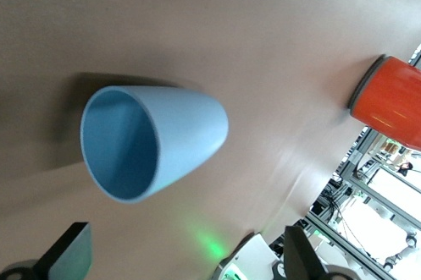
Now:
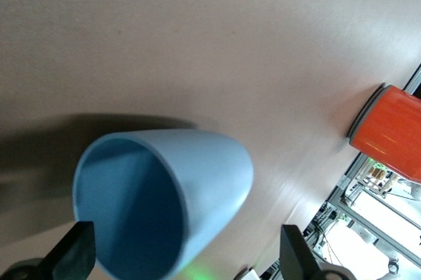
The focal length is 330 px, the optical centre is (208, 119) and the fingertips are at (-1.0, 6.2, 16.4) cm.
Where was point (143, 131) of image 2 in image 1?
[135, 86]
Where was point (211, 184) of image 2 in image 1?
[186, 136]
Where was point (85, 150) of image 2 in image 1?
[88, 100]
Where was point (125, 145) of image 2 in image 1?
[120, 96]
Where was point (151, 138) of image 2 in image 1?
[140, 92]
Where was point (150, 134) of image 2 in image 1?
[140, 89]
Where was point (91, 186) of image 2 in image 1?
[95, 130]
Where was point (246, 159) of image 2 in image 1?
[222, 117]
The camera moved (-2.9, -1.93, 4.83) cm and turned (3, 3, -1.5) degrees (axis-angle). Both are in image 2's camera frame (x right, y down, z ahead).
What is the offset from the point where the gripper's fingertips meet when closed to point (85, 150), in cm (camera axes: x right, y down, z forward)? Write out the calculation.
In image 1: (88, 100)
Lens distortion: small
With the camera's turn undone = (88, 100) rotated by (-3, -3, 1.5) degrees = (69, 114)
Disparity in y = 114 - 150 = -36 px
Pixels from centre = 114 - 119 = -5 px
Depth = (focal length * move down - pixels from centre * move ahead) / disparity = (330 * (-1.93) - (-5) * 4.83) / (-36) = (-636.9 - (-24.15)) / (-36) = -612.75 / (-36) = 17.0 cm
Right of the camera = (x - centre x) * depth / focal length = (85 - 208) * 17.0 / 330 = -6.3 cm
Down from the camera = (y - centre y) * depth / focal length = (150 - 119) * 17.0 / 330 = 1.6 cm
From the fingertips = (right, down, depth) - fingertips = (-6.3, 1.6, 17.0) - (-1.0, 6.2, 16.4) = (-5.3, -4.6, 0.6) cm
Between the fingers? no
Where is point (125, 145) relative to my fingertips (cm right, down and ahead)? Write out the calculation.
In image 1: (120, 96)
Lens distortion: small
With the camera's turn undone = (120, 96) rotated by (-3, -3, 1.5) degrees = (102, 111)
Disparity in y = 111 - 145 = -34 px
Pixels from centre = 111 - 119 = -8 px
Depth = (focal length * move down - pixels from centre * move ahead) / disparity = (330 * (-1.93) - (-8) * 4.83) / (-34) = (-636.9 - (-38.64)) / (-34) = -598.26 / (-34) = 17.6 cm
Right of the camera = (x - centre x) * depth / focal length = (125 - 208) * 17.6 / 330 = -4.4 cm
Down from the camera = (y - centre y) * depth / focal length = (145 - 119) * 17.6 / 330 = 1.4 cm
From the fingertips = (right, down, depth) - fingertips = (-4.4, 1.4, 17.6) - (-1.0, 6.2, 16.4) = (-3.4, -4.8, 1.2) cm
Between the fingers? no
